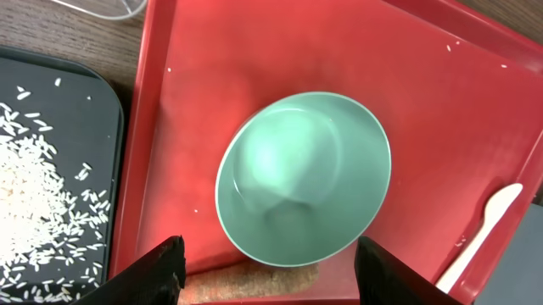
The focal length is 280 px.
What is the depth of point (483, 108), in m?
0.258
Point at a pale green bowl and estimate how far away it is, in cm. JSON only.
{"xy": [304, 174], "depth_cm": 22.2}
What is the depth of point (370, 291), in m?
0.083
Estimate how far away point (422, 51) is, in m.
0.220
